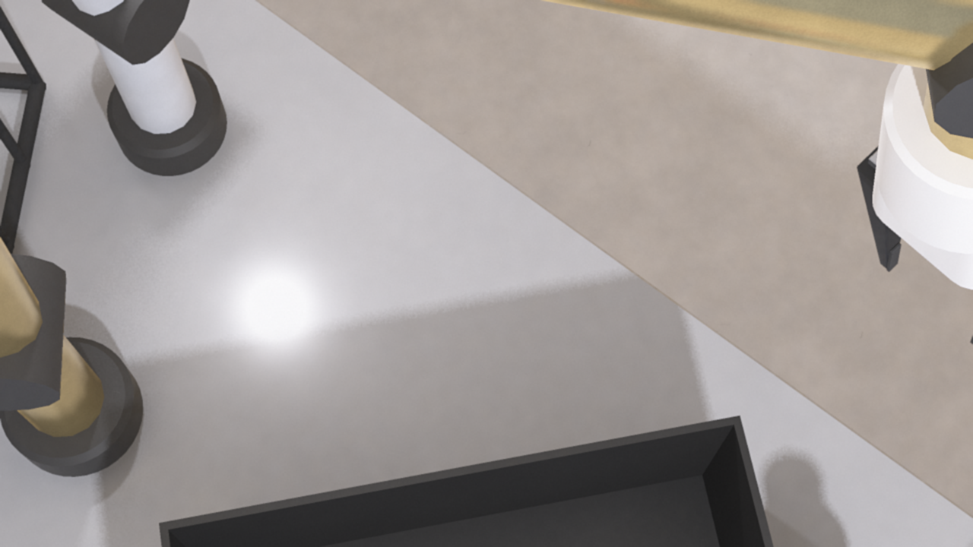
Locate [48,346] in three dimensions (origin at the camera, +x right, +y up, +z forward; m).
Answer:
(-0.214, -0.036, 0.742)

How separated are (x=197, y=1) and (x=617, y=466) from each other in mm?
425

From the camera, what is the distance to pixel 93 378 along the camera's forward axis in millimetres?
853

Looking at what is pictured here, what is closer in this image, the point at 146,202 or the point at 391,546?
the point at 391,546

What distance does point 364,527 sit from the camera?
84.8cm

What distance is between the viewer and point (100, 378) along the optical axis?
2.874 feet

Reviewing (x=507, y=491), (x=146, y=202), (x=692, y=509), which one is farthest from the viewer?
(x=146, y=202)

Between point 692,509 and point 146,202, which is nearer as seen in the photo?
point 692,509

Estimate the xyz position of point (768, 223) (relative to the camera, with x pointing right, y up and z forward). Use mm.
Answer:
(307, 54, 1658)

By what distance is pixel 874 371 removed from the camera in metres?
1.601

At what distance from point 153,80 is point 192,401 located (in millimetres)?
191

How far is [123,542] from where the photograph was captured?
2.882 ft

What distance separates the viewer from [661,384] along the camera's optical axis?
0.913 meters

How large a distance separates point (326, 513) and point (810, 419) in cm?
30.0

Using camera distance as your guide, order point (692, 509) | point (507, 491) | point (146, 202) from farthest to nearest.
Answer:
point (146, 202)
point (692, 509)
point (507, 491)

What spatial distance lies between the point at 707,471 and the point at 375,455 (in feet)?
0.636

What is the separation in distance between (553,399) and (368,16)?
0.929m

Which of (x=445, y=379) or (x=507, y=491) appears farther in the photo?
(x=445, y=379)

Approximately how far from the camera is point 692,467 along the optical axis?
2.838 ft

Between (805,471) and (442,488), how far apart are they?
23.4cm

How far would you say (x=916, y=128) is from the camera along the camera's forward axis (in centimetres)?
56.1

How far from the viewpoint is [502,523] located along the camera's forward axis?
0.881 meters

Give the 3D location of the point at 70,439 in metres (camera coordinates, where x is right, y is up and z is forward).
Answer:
(-0.236, -0.094, 0.863)
